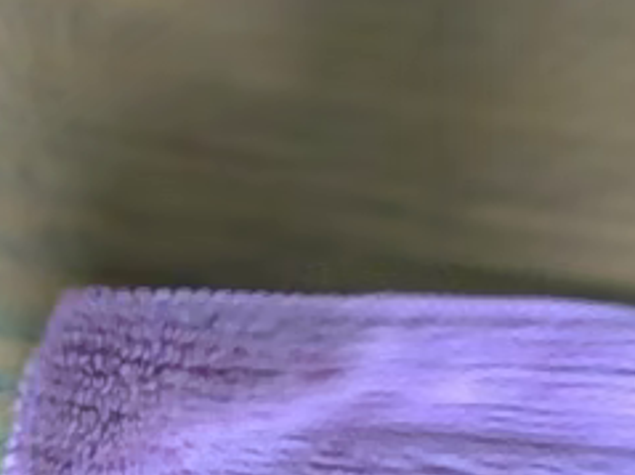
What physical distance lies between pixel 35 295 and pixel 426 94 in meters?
0.078

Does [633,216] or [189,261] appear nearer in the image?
[189,261]

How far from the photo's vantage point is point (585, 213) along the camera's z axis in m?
0.167

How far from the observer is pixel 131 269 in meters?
0.146

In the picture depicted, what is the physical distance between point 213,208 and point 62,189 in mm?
26

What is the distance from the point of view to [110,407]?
5.57 inches

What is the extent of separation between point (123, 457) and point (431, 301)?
61 mm

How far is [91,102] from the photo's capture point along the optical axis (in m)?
0.147

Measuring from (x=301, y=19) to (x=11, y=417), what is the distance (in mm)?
85

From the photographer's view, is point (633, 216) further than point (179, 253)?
Yes

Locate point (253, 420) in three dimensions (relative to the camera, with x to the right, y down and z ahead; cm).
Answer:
(-1.1, 3.2, 14.6)

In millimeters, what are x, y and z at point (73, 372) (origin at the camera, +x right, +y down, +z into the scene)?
(-42, 23, 141)

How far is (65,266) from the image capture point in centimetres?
14.3

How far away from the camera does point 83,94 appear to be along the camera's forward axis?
0.146 metres

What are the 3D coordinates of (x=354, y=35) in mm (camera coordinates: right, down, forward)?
(6, -35, 158)

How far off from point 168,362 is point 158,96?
4.6 centimetres

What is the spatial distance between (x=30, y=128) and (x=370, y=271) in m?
0.064

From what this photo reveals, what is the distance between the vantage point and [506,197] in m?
0.163

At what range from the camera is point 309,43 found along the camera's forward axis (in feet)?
0.513

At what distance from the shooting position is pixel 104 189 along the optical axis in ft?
0.479
